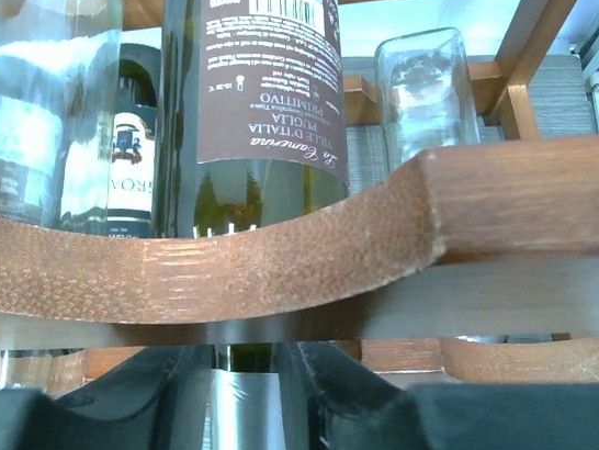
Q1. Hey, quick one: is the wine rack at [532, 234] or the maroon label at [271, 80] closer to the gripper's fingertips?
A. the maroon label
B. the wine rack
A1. A.

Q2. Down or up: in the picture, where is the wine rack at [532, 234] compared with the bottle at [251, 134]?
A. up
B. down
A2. B.

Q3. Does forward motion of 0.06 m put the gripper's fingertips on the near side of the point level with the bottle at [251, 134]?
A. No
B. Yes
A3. A.

